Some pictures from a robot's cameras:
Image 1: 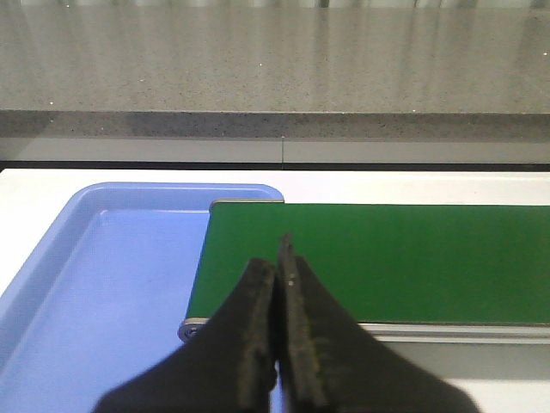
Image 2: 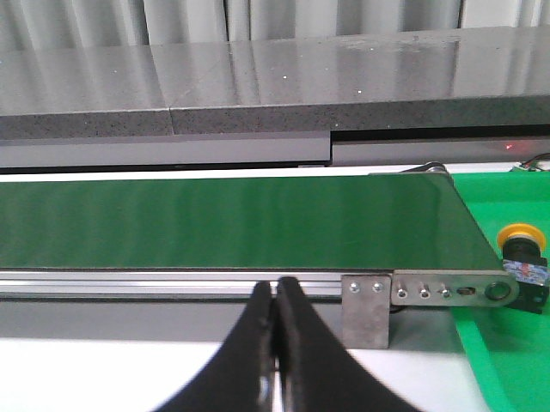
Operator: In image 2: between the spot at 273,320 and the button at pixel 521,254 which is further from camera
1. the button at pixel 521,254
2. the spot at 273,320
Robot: 1
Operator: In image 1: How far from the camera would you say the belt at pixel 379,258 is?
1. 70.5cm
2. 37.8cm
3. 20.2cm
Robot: 2
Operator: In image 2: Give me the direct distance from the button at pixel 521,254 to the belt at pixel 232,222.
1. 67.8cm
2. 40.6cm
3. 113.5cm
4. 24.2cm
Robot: 4
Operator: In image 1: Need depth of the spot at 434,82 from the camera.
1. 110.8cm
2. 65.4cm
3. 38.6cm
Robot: 2
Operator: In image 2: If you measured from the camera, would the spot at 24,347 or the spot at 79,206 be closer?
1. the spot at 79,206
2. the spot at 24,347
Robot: 2
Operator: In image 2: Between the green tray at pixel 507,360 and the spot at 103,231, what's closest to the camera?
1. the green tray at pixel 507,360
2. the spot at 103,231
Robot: 1
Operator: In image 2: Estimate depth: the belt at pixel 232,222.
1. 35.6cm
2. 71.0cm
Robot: 1
